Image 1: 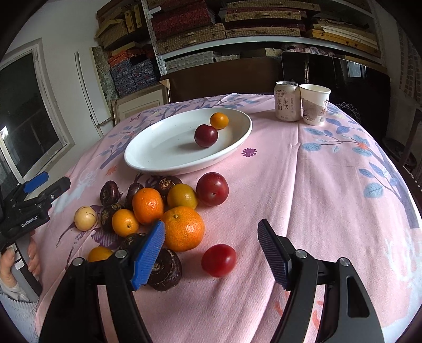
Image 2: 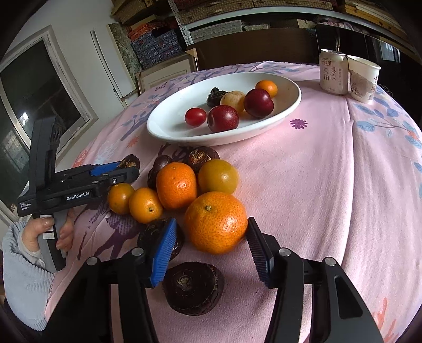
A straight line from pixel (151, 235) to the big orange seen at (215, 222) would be 5.8 cm long.
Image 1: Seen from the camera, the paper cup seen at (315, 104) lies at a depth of 26.2 cm.
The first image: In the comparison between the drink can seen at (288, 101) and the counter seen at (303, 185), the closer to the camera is the counter.
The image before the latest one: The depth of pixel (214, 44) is 86.3 cm.
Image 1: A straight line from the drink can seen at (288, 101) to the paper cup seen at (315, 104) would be 6.1 cm long.
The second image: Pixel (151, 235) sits 12.1 cm from the camera.
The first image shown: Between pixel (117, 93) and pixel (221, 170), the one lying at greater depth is pixel (117, 93).
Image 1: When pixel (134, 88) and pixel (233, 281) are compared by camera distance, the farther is pixel (134, 88).
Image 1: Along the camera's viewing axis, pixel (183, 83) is 109.6 cm out.
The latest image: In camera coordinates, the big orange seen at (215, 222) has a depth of 9.9 cm.
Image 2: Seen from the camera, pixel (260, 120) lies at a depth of 20.6 cm.
